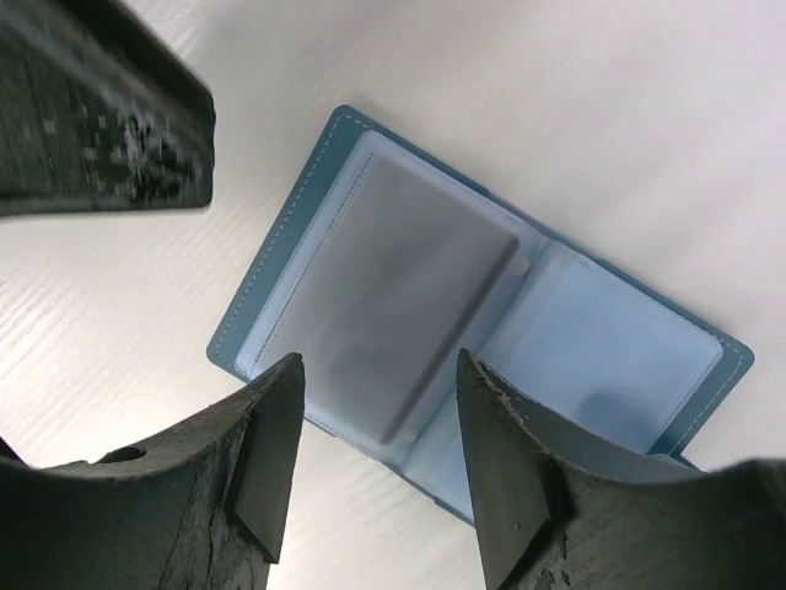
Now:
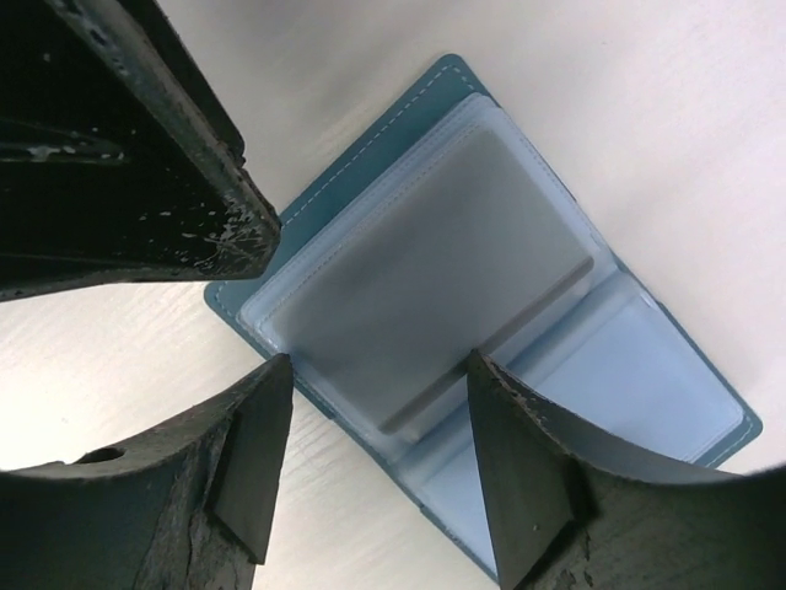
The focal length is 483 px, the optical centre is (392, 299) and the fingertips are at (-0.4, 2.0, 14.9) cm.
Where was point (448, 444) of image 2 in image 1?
[444, 430]
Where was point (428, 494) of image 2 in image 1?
[434, 485]
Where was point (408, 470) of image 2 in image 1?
[413, 464]
